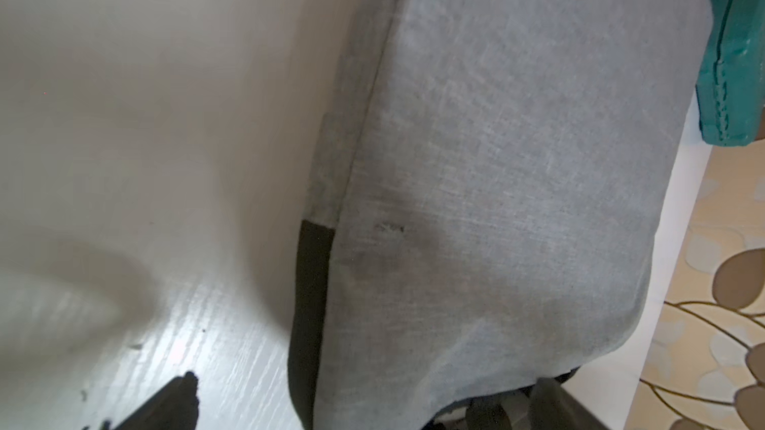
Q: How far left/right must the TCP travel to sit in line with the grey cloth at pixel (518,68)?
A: Right: 57 millimeters
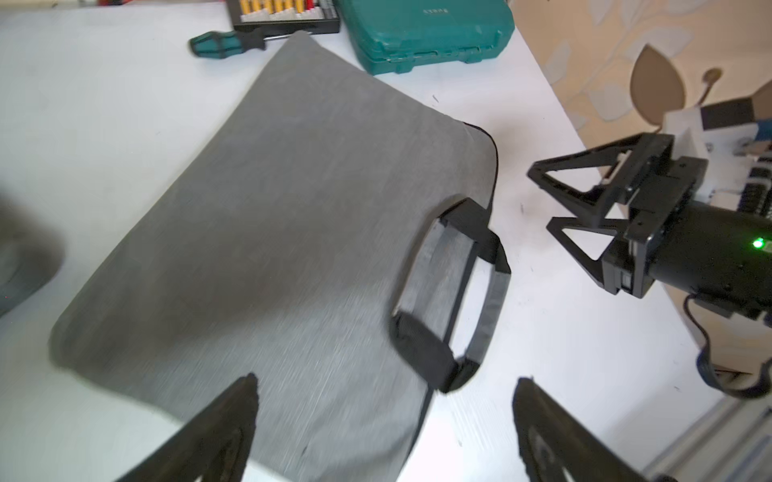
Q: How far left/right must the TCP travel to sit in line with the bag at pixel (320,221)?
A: Left: 65 millimeters
